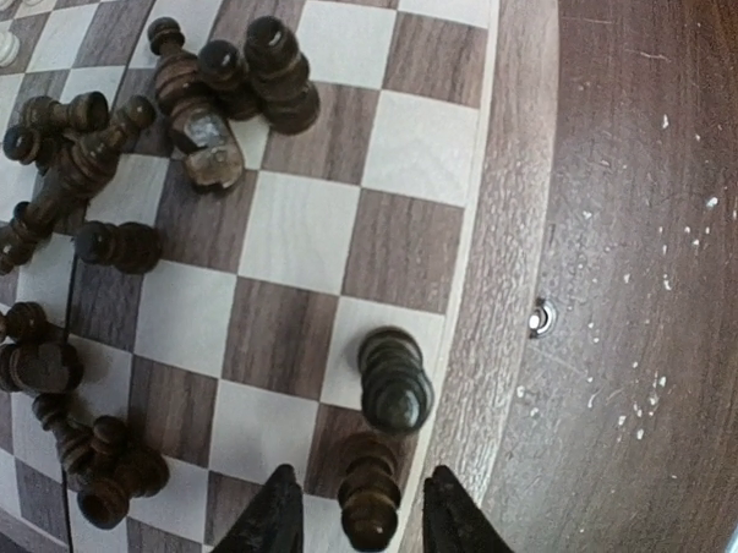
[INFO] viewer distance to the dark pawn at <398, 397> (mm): 65
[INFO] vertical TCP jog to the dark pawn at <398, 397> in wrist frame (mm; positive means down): -41
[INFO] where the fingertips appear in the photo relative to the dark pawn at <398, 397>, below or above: below
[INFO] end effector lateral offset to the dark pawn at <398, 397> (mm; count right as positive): 5
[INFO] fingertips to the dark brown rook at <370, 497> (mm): 16
